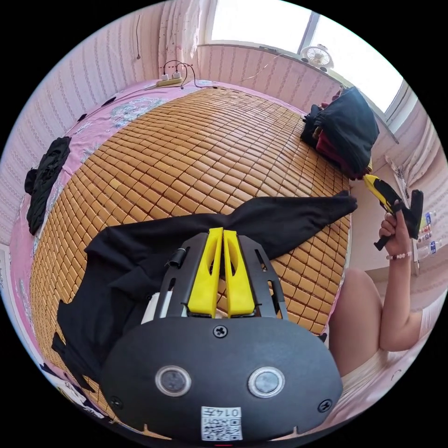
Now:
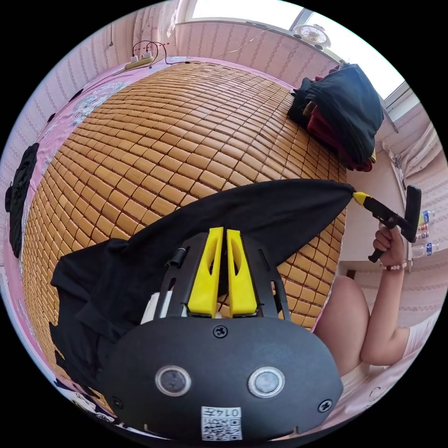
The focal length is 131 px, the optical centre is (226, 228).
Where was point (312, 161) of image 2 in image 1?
[321, 173]
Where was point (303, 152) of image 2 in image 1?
[313, 167]
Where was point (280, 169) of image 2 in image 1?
[298, 178]
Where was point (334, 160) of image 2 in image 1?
[339, 173]
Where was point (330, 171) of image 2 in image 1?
[335, 181]
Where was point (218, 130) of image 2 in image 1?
[252, 148]
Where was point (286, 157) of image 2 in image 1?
[301, 170]
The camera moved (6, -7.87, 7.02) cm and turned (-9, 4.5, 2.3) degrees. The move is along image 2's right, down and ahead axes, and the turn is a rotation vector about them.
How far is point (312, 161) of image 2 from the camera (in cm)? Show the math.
Same point in image 1: (321, 173)
Lens distortion: too large to triangulate
Depth ≈ 27.5 cm
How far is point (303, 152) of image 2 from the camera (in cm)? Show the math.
Same point in image 1: (313, 167)
Lens distortion: too large to triangulate
Depth ≈ 27.3 cm
